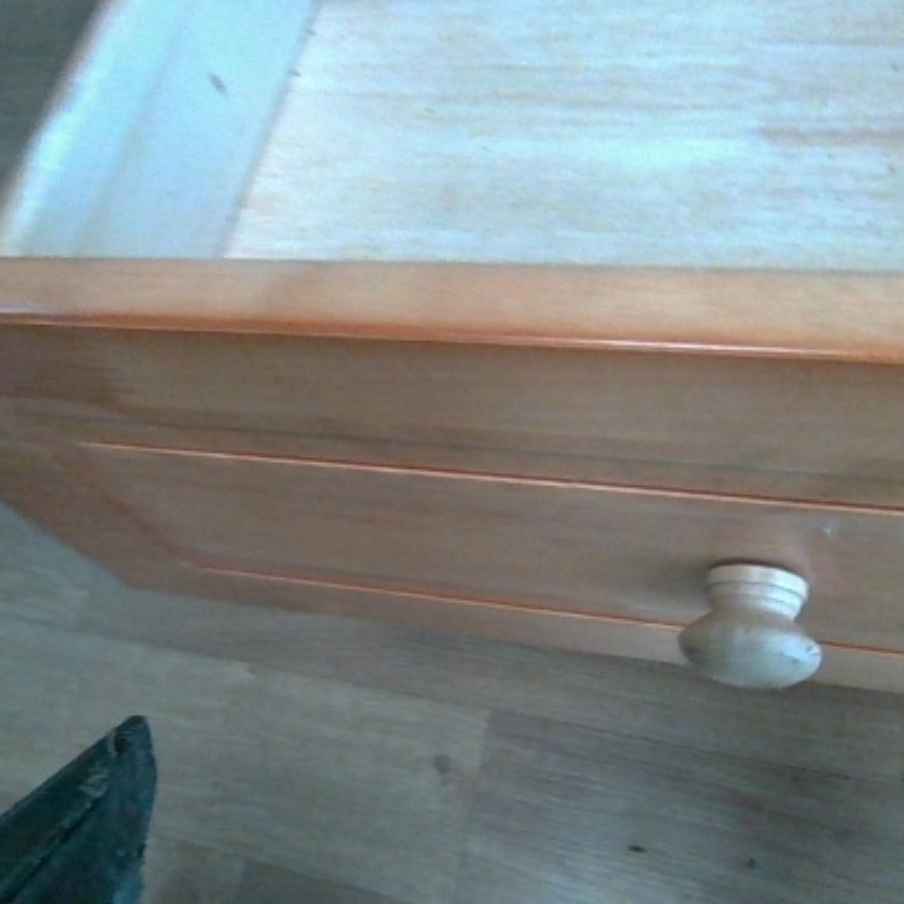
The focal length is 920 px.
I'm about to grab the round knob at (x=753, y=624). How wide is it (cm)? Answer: ~2.0 centimeters.
